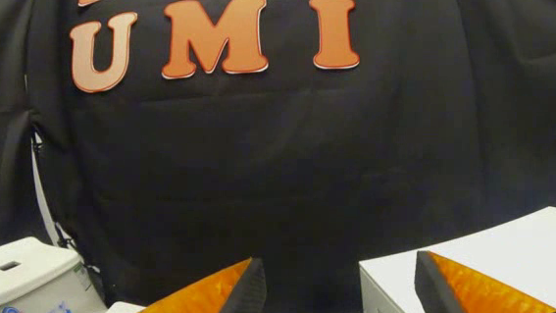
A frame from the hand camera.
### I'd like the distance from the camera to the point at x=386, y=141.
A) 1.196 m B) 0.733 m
A)

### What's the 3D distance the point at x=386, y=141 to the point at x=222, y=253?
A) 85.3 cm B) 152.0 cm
A)

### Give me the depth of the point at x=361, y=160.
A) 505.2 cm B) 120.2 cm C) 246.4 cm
B)

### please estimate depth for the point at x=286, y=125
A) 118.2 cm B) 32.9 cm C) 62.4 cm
A)

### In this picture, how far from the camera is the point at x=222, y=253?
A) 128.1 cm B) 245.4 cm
A)

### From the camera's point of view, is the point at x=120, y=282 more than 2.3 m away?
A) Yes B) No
B)

